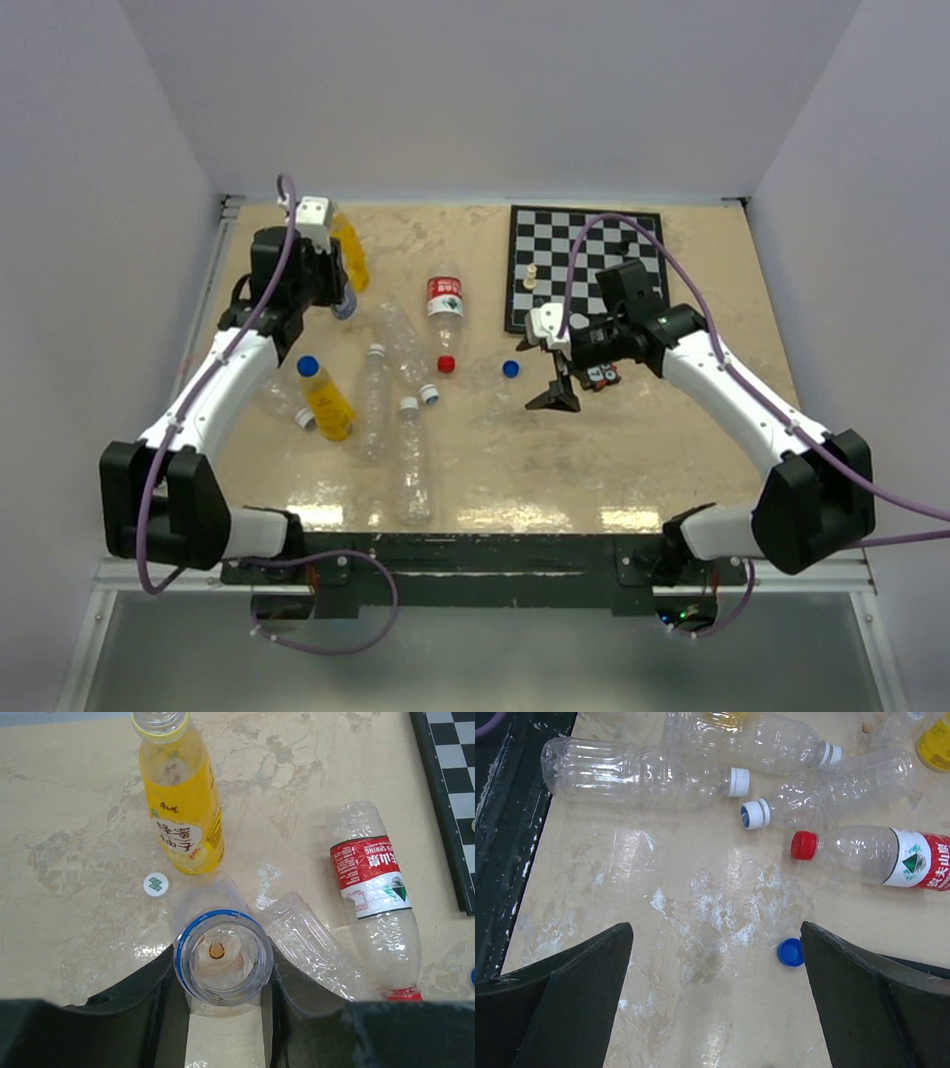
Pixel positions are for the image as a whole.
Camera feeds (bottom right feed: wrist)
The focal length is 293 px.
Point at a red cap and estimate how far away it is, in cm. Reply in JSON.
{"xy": [804, 845], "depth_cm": 31.1}
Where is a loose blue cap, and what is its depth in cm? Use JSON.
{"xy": [791, 952], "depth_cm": 32.2}
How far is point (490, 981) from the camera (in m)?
0.07
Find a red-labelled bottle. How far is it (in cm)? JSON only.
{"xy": [891, 860], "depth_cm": 30.5}
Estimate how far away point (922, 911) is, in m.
0.36
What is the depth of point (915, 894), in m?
0.36
